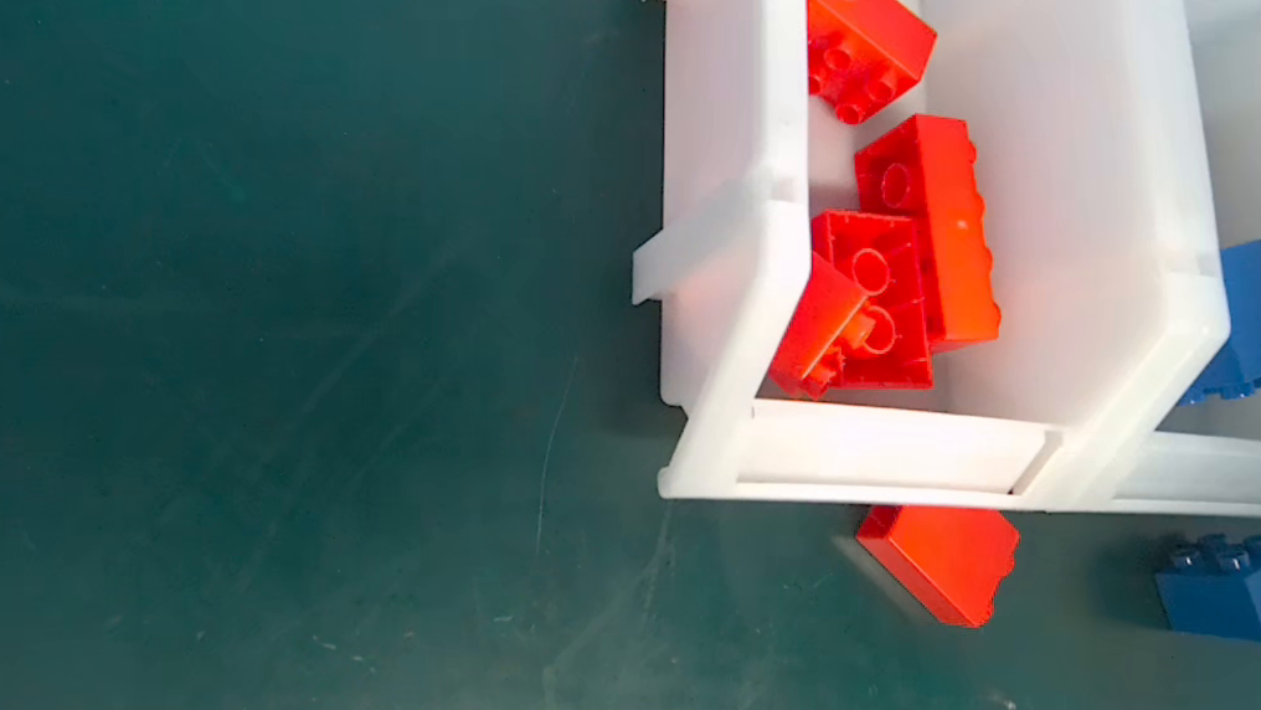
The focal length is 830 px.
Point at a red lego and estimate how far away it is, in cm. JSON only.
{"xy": [920, 164], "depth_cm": 24.0}
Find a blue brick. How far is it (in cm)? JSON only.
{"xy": [1234, 588], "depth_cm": 25.8}
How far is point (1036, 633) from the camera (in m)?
0.260
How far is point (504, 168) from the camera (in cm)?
22.9
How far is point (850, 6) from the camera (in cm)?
24.0
